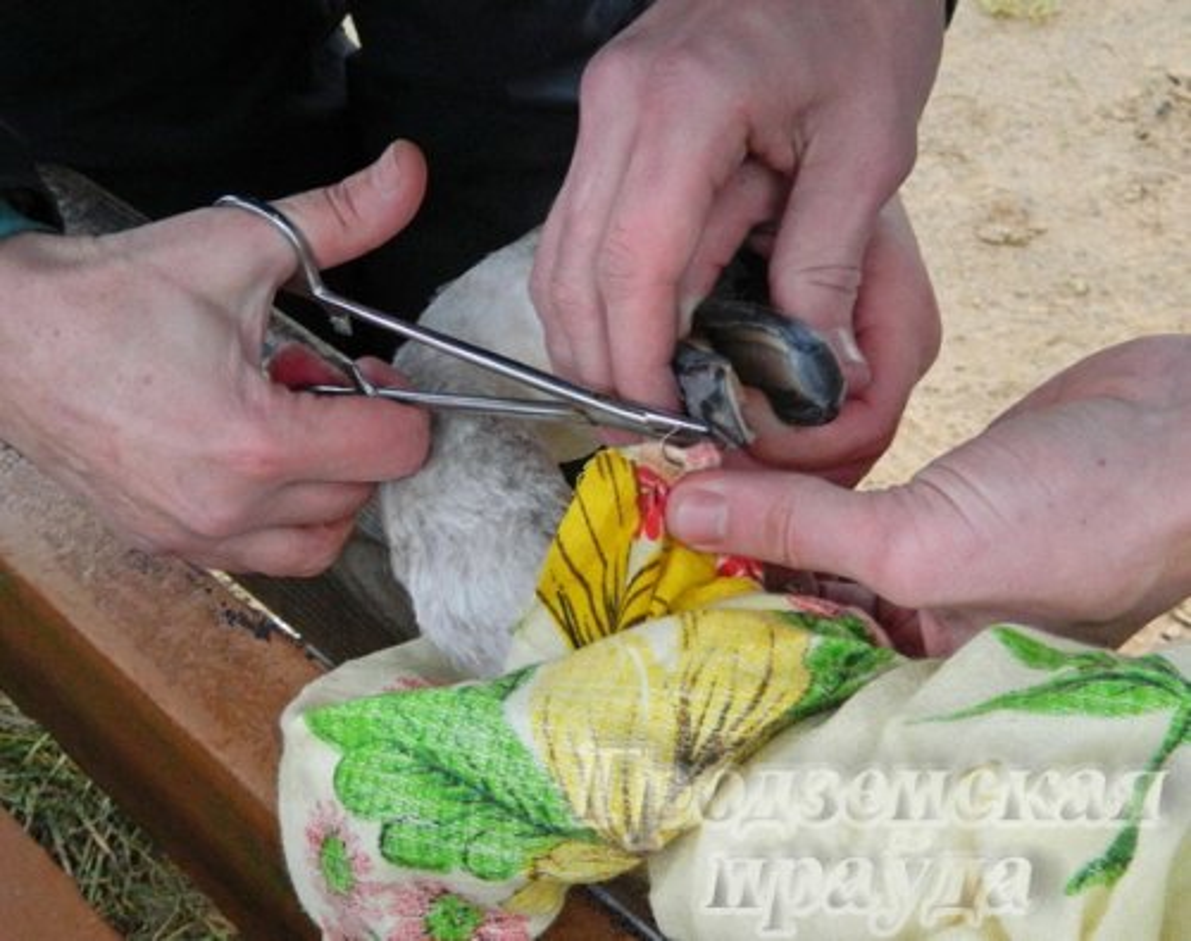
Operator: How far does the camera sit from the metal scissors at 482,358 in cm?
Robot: 70 centimetres
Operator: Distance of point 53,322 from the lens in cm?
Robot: 74 centimetres
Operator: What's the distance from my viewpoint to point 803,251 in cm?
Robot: 71 centimetres
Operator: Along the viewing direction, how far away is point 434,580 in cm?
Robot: 70 centimetres
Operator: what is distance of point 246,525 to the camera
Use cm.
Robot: 76 centimetres
